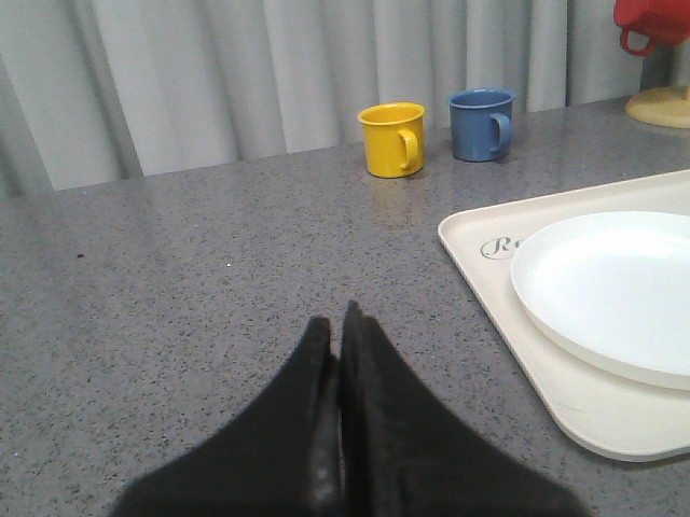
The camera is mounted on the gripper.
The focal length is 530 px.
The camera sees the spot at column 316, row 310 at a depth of 40 centimeters.
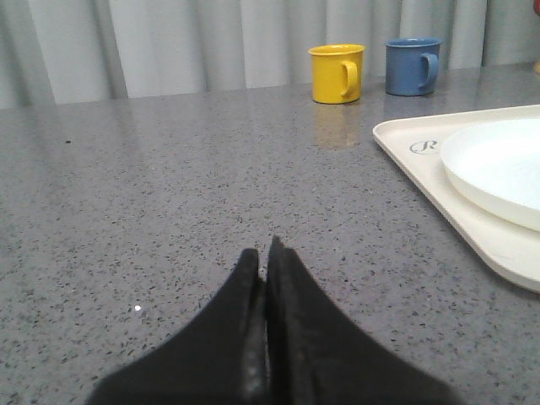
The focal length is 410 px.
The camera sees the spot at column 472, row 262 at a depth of 24 centimeters.
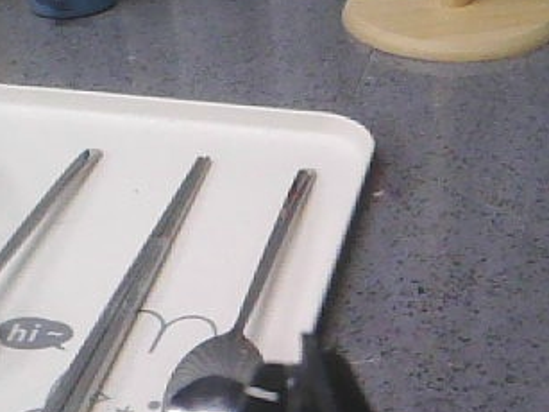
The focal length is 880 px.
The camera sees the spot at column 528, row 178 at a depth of 44 centimeters.
